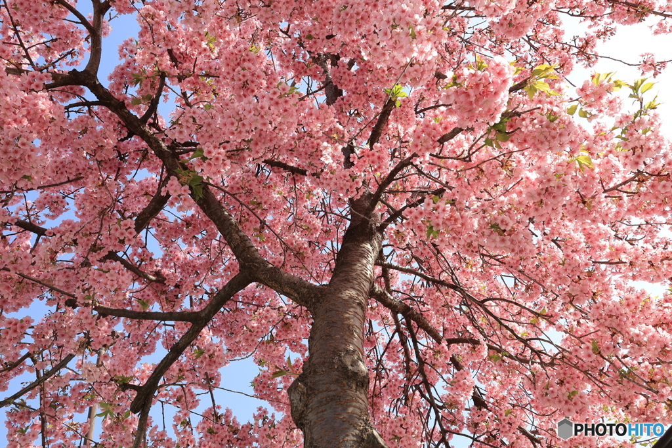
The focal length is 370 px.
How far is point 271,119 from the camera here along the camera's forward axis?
321 cm

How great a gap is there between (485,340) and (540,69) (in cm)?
303

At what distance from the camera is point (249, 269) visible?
3.73 meters

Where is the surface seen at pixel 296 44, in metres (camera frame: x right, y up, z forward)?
(-0.52, 2.35, 4.90)

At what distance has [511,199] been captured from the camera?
254cm

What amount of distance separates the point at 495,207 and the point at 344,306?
4.68ft

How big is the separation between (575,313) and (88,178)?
532cm

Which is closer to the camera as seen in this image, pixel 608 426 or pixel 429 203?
pixel 429 203

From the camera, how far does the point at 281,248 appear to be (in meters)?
5.35

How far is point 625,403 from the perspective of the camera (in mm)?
3184

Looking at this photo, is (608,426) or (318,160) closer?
(318,160)

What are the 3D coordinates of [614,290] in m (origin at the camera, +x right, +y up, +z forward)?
(2.61, -0.62, 3.51)

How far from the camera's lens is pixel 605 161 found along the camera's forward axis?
2.71 m

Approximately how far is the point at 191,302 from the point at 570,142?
5005 millimetres

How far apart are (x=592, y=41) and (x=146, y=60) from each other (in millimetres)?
6120

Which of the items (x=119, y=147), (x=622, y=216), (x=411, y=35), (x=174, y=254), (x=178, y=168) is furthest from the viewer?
(x=174, y=254)

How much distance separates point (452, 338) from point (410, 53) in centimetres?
343

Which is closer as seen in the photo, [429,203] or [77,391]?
[429,203]

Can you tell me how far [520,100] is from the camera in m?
2.24

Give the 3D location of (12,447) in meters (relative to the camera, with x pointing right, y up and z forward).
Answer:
(-3.81, -2.64, 4.42)

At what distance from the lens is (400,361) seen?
5.76 meters

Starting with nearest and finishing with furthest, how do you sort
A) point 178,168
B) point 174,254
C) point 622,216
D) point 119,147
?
point 622,216 → point 178,168 → point 119,147 → point 174,254

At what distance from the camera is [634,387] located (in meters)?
3.05
